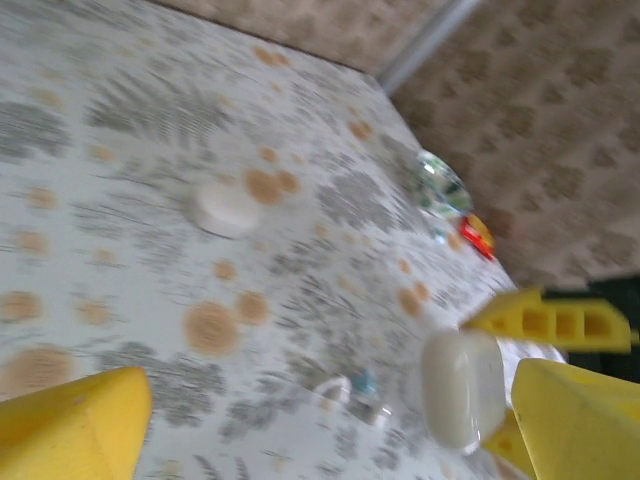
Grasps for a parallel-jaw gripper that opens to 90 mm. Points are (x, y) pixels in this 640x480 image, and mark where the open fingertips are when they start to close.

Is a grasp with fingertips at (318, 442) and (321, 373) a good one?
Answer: No

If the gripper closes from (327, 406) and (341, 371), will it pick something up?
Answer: Yes

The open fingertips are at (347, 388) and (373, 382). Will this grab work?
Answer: Yes

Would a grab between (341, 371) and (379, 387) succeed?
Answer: Yes

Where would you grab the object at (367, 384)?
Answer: [[352, 351], [375, 421]]

